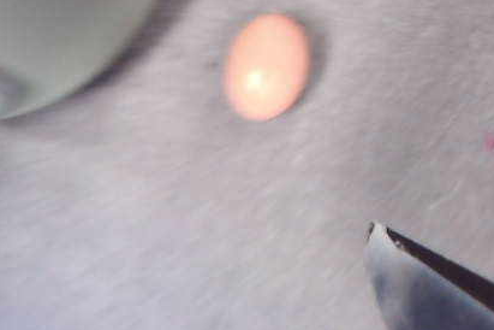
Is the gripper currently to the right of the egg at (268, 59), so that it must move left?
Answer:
No.
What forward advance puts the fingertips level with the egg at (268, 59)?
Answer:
16.7 centimeters.
